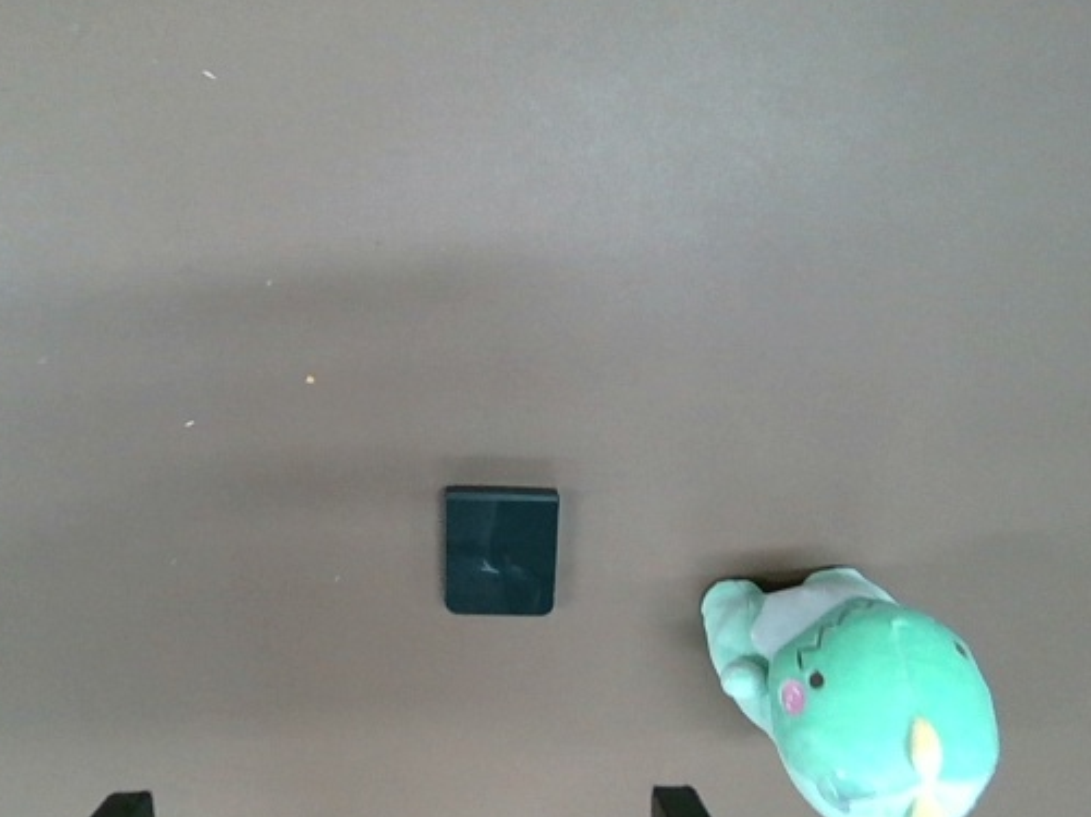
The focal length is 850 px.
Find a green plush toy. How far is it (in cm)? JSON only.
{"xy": [869, 696], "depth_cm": 38.9}
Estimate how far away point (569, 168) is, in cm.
47.8
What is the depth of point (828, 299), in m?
0.494
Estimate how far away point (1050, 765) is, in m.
0.584
